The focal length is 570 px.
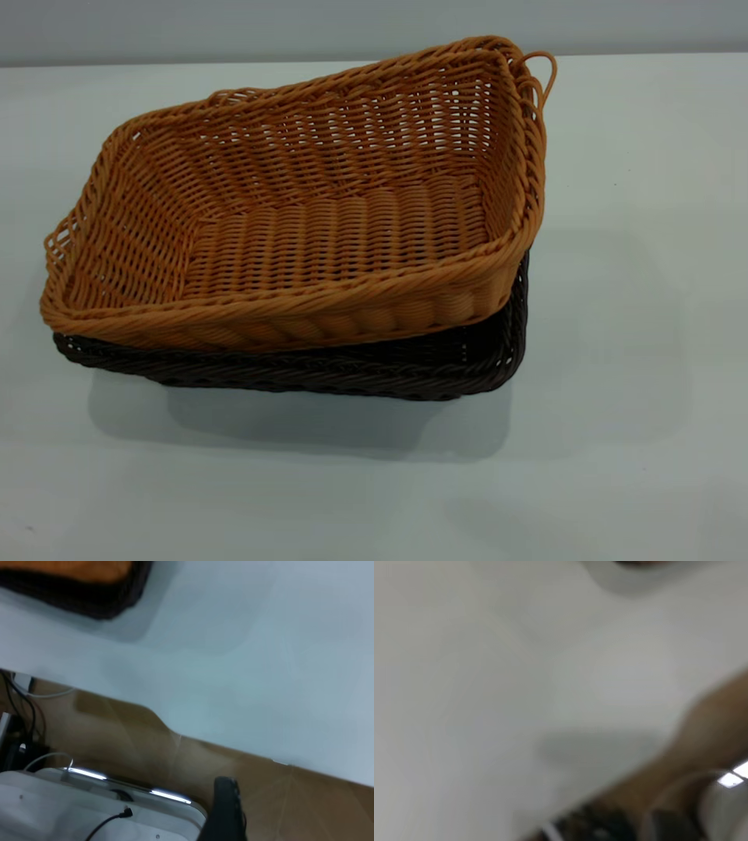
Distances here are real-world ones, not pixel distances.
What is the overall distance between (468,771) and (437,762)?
0.029 meters

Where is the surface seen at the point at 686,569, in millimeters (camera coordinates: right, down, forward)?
(105, -111, 491)

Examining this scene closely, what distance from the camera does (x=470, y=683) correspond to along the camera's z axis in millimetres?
502

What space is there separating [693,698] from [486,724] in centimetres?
17.9

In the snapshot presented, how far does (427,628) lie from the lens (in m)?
0.504

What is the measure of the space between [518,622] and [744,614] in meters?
0.190

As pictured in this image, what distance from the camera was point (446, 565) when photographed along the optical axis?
1.652 feet

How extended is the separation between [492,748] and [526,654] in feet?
0.289

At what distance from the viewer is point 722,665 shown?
48.9cm

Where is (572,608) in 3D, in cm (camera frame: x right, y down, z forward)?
(1.0, -8.0, 49.7)

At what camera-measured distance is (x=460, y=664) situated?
19.78 inches

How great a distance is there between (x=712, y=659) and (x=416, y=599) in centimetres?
26.0

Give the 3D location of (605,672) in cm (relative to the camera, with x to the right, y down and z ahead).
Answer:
(3.8, -2.5, 49.5)

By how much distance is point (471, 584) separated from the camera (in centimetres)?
50.2

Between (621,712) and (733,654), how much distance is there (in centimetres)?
10.4

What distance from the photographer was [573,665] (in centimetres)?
49.7

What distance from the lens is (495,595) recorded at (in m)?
0.501

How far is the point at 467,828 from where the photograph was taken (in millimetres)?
502
